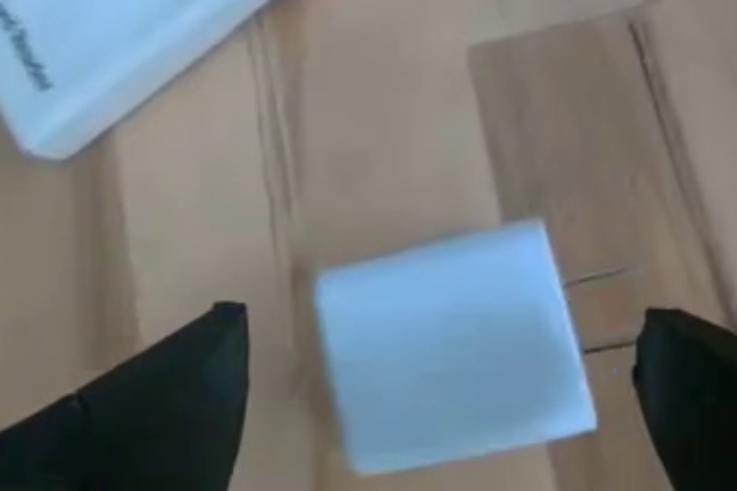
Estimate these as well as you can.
the white cube at [448, 377] est. width:
45 mm
